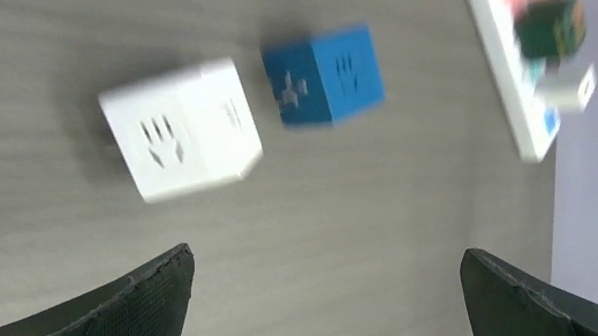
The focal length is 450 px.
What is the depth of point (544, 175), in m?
0.69
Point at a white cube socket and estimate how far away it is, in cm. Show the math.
Location: (182, 124)
Edge pixels: (122, 151), (248, 112)
Apparent span = sqrt((248 - 122)**2 + (151 - 112)**2) = 132 px
Actual span ~ 7.5 cm
Distance = focal length * actual span / apparent span = 450 * 7.5 / 132 = 25.6 cm
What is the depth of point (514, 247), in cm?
63.4
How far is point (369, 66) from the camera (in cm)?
33.5
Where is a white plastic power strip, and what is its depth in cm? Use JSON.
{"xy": [536, 122], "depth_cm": 59.4}
